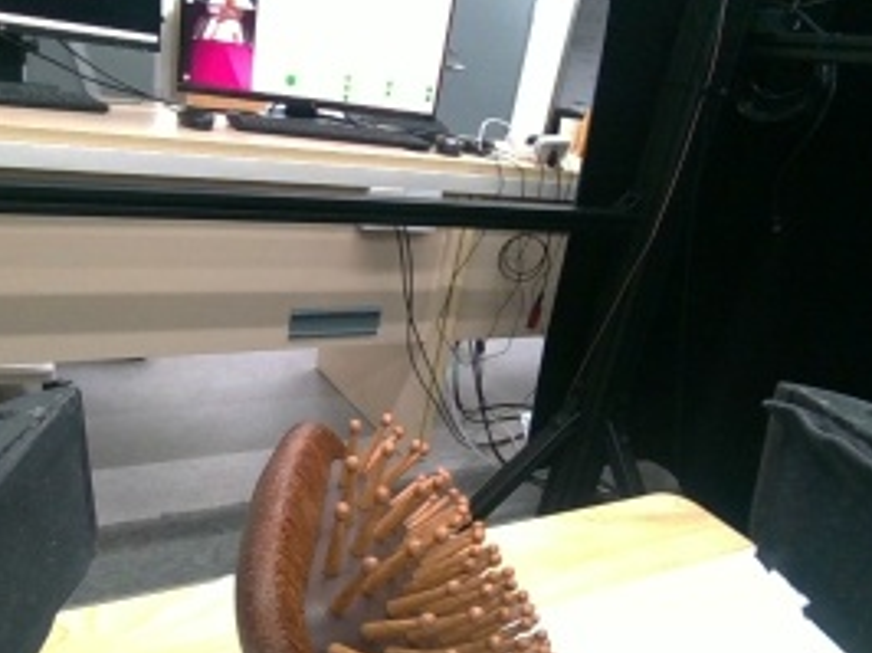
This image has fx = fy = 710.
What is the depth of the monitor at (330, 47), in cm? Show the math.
Real span ~ 61.5 cm
Edges: (178, 47), (444, 47)
Span in pixels = 444 - 178 = 266 px
Distance from the camera = focal length * real span / span in pixels = 710 * 61.5 / 266 = 164.2 cm
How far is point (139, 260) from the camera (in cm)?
130.0
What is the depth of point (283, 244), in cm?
139.8
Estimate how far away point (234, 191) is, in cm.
98.3
